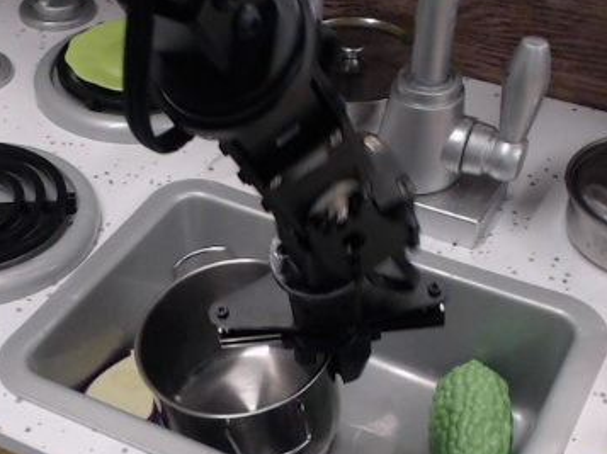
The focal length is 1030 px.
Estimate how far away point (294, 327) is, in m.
0.46
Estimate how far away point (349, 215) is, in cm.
34.8
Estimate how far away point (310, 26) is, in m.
0.27
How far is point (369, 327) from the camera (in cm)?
46.0
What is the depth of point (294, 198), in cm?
32.9
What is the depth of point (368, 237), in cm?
36.9
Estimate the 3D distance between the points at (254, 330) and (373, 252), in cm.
10.4
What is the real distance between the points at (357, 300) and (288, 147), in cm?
12.8
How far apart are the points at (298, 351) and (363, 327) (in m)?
0.03
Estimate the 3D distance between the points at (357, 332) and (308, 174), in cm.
14.9
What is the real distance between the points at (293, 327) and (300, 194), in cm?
14.0
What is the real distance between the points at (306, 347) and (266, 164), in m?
0.16
